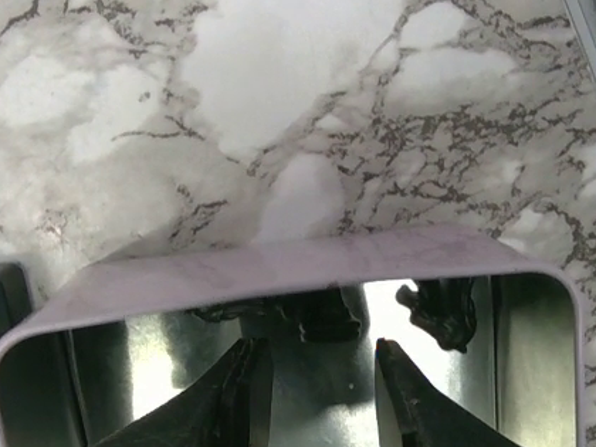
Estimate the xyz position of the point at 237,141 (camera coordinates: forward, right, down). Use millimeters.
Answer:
(158, -15, -20)

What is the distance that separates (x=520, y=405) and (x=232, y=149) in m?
0.098

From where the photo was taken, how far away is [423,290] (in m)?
0.159

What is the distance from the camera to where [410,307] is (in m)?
0.164

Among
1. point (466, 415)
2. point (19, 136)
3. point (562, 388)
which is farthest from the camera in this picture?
point (19, 136)

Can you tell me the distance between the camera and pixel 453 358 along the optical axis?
16.9cm

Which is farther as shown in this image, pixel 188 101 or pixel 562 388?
pixel 188 101

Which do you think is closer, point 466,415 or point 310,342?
point 466,415

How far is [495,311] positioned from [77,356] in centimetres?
11.3

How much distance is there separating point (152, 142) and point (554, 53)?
106 millimetres

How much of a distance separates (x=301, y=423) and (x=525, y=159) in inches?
3.74

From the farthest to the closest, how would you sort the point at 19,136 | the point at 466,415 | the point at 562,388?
the point at 19,136 → the point at 562,388 → the point at 466,415

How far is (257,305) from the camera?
15.7 centimetres

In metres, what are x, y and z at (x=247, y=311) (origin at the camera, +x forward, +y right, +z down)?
(0.160, -0.013, 0.023)

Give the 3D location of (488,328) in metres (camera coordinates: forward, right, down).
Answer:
(0.167, 0.053, 0.029)

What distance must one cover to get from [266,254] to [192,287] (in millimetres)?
30

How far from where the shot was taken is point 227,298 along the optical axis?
11.3cm

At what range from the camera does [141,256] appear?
0.160 meters

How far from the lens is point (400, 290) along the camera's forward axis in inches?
6.51

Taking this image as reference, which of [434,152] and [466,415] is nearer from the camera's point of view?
[466,415]

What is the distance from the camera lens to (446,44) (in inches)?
6.21

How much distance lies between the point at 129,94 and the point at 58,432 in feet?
0.274

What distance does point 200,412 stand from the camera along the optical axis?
9.6 centimetres
